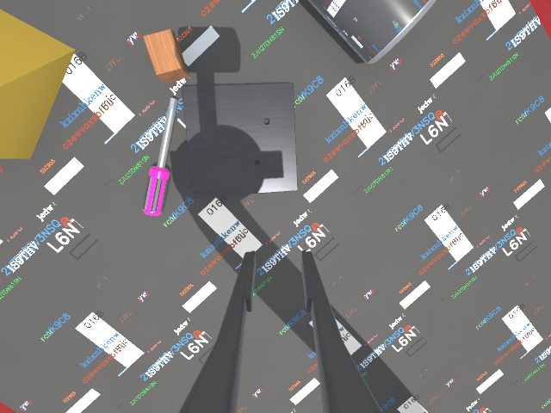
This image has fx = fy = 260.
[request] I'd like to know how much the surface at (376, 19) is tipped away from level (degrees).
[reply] 49
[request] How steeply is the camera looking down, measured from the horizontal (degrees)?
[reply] 78
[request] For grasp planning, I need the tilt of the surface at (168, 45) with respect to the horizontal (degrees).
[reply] 0
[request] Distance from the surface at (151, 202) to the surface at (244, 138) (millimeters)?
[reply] 109
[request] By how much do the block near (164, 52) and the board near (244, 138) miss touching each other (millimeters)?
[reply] 10
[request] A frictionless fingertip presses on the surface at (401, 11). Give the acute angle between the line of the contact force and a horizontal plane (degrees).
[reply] 64
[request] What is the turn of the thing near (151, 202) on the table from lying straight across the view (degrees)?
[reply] 76
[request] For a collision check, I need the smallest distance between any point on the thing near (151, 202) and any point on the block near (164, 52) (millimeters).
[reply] 16
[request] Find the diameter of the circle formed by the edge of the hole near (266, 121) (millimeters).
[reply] 6
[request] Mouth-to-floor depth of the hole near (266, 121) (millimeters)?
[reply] 7
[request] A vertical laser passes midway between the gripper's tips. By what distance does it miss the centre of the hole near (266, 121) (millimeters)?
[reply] 80
